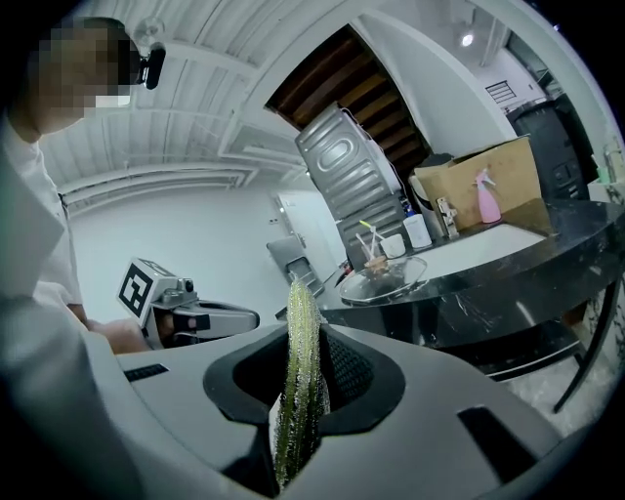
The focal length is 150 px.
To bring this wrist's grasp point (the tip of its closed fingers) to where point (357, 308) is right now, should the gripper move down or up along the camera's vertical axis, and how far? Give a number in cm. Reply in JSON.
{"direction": "down", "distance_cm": 10.3}

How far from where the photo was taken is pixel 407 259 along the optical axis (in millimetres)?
500

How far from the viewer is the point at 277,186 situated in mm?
2926

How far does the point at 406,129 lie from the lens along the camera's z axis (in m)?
1.528

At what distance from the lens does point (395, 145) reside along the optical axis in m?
1.773

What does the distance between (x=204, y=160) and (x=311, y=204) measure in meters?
2.396

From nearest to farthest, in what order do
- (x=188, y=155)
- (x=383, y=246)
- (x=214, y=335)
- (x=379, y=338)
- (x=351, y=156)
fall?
(x=379, y=338), (x=214, y=335), (x=383, y=246), (x=351, y=156), (x=188, y=155)

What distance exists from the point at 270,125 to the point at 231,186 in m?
1.122

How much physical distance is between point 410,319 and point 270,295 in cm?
205.7

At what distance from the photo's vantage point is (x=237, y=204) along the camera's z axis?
2.184 metres

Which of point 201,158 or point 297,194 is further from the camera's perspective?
point 297,194

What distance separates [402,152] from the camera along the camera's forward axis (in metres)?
1.853

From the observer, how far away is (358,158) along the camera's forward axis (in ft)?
3.004

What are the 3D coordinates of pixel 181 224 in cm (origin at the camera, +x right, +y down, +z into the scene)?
(-163.5, -32.4, 150.7)

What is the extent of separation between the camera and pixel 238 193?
7.356 ft

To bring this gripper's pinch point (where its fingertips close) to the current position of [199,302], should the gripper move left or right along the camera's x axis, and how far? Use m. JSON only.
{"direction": "left", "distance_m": 0.162}

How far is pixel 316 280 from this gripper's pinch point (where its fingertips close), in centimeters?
244.1

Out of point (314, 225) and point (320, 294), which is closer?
point (320, 294)

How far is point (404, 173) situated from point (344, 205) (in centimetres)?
202.3

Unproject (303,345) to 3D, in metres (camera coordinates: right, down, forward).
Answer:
(-0.004, 0.059, 0.081)

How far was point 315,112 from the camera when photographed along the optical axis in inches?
56.45

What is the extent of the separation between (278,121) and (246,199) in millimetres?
1317

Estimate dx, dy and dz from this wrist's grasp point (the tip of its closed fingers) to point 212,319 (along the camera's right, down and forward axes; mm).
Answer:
(-108, 30, 39)

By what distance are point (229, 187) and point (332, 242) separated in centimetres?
252.8

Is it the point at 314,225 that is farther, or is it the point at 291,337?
the point at 314,225

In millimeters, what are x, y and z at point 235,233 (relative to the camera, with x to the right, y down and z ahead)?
(-1091, -231, 2027)

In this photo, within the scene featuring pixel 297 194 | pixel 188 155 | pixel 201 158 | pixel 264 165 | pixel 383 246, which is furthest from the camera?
pixel 297 194
